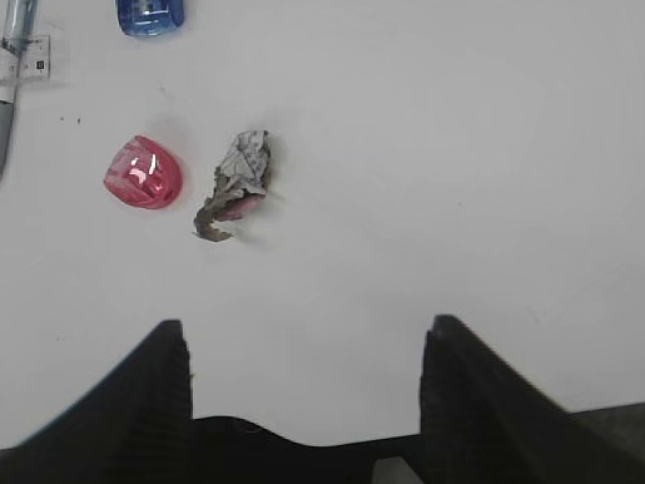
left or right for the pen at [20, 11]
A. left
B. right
A
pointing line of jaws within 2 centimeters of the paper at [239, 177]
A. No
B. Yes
A
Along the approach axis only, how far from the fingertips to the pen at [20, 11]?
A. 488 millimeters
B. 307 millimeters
B
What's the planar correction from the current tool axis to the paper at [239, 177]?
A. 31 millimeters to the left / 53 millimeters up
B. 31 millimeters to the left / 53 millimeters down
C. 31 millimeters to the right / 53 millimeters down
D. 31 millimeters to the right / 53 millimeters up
B
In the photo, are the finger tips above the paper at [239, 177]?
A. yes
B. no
B
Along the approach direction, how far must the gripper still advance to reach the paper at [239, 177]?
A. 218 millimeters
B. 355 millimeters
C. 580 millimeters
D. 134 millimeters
A
